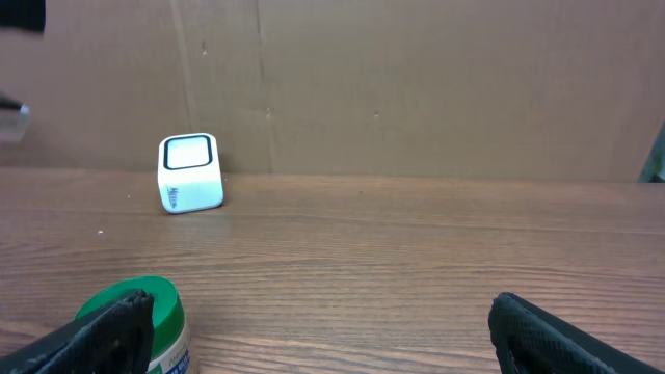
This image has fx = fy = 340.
Which way is the jar from the hand, and how far along each of the hand's axes in m? Digits only. Count right and up and forward as positive.
(-0.11, -0.13, 0.09)
